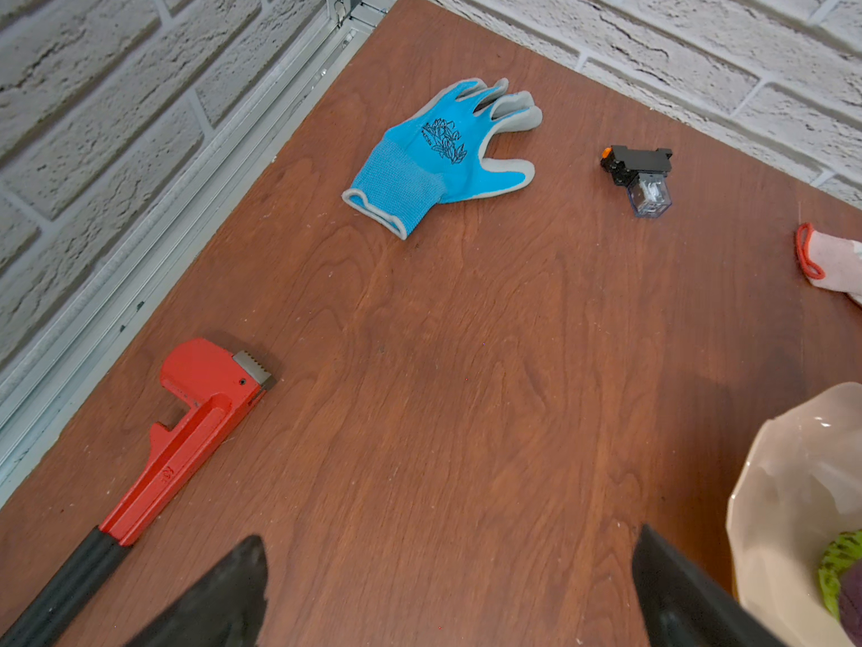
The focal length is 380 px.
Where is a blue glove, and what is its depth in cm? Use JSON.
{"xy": [425, 166], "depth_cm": 34.2}
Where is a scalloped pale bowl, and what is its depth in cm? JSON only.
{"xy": [837, 472], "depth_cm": 29.9}
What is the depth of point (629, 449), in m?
0.296
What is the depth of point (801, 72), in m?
0.398
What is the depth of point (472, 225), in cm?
34.5
